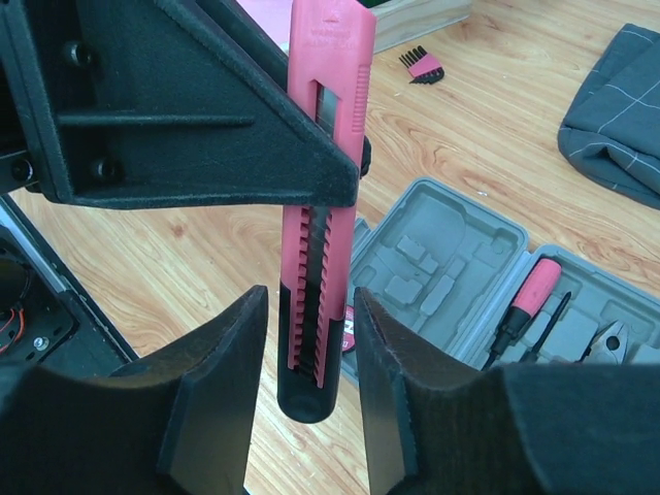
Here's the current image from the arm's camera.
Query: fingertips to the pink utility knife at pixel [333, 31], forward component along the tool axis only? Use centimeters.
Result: 2.7
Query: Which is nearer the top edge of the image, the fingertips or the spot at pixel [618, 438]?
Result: the fingertips
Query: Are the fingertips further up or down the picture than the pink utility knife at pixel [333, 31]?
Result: down
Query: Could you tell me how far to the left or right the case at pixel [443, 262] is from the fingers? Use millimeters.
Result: right 117
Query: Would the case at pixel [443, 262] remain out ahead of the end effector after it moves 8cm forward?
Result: yes
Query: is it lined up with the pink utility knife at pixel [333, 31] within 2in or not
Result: no
